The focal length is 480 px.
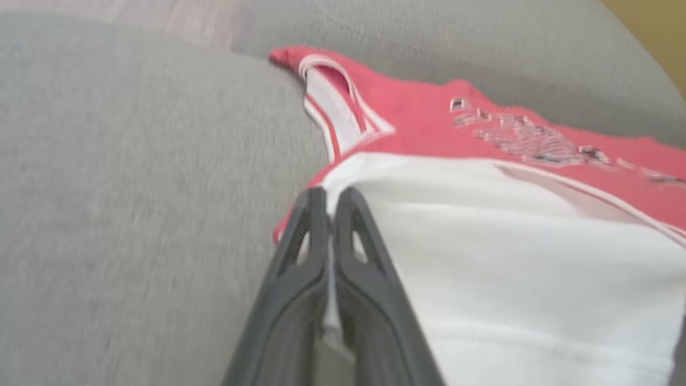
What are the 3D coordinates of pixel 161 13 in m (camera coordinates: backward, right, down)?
(-0.974, -0.386, -0.382)

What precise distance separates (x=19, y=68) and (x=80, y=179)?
0.323ft

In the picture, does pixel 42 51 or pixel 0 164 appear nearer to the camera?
pixel 0 164

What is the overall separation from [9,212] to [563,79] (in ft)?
1.78

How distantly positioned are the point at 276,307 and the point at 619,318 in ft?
0.35

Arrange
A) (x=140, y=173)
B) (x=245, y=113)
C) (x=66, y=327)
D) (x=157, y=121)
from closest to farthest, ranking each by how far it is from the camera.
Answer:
(x=66, y=327), (x=140, y=173), (x=157, y=121), (x=245, y=113)

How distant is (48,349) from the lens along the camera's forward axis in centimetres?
15.7

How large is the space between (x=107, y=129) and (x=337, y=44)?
0.29 metres

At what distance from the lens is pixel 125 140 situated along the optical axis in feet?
0.76

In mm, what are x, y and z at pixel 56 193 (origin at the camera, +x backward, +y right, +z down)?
(-199, -122, 0)

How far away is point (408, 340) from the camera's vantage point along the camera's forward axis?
0.07 meters

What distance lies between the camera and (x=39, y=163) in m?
0.21

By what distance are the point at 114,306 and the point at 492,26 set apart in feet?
1.64

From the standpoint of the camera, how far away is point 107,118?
0.24 m

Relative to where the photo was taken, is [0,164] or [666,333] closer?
[666,333]

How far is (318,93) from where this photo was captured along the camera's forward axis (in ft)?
0.99

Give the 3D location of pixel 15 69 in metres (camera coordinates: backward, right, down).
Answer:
(-0.249, -0.180, -0.068)

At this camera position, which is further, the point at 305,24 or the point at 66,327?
the point at 305,24

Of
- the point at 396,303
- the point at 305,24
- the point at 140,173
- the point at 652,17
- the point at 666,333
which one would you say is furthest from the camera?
the point at 652,17

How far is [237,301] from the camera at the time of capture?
0.19 meters

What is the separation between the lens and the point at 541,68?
21.10 inches

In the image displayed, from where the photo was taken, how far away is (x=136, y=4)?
0.97 metres
